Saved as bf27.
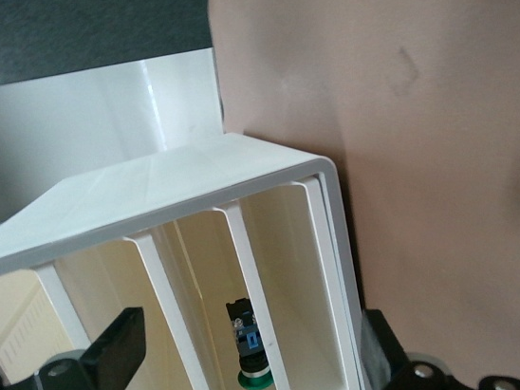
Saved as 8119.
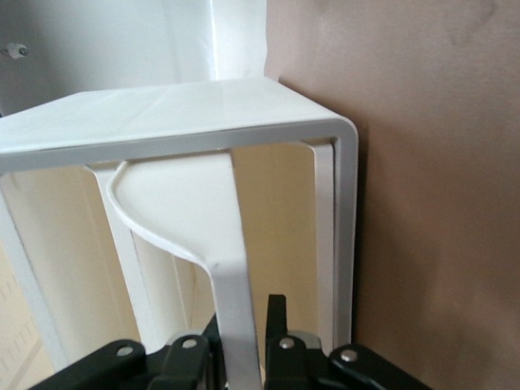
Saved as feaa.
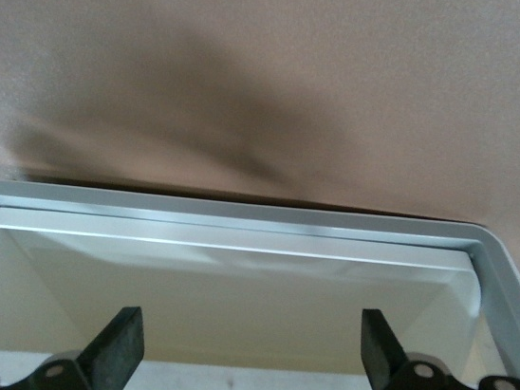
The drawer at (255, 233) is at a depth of 7.5 inches.
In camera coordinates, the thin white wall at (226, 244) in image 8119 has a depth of 5.2 inches.
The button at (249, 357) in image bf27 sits 13.4 inches from the camera.
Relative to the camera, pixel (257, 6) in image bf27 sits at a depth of 14.9 inches.
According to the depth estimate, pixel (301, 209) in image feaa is 7.7 inches from the camera.
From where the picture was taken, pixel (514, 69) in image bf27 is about 5.2 inches away.
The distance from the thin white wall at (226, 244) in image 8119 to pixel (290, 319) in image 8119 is 8.6 inches.
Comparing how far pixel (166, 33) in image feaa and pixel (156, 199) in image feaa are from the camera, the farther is pixel (156, 199) in image feaa.
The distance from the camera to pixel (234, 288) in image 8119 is 5.0 inches.
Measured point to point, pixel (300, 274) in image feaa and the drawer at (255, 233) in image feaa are 1.5 inches apart.
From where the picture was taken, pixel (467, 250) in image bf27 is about 7.2 inches away.
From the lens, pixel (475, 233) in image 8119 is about 5.2 inches away.
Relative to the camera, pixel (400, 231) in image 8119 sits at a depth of 7.7 inches.
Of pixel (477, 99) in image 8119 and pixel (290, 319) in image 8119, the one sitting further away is pixel (290, 319) in image 8119.
